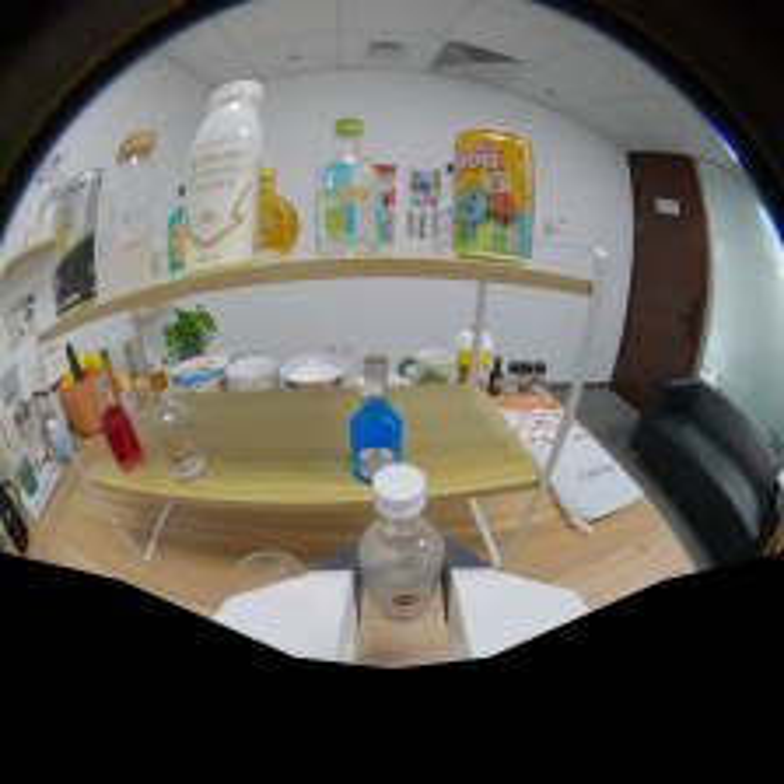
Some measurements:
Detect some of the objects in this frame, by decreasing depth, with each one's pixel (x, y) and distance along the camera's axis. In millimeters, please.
1. green potted plant: [190, 334]; 1179 mm
2. white bowl: [306, 369]; 656 mm
3. white bowl: [246, 372]; 611 mm
4. white bowl: [204, 372]; 562 mm
5. two-tier wooden shelf: [285, 446]; 277 mm
6. amber glass bottle: [278, 222]; 231 mm
7. blue liquid bottle: [376, 428]; 214 mm
8. empty clear glass bottle: [173, 428]; 198 mm
9. yellow tin can: [495, 194]; 144 mm
10. clear bottle with green cap: [348, 183]; 140 mm

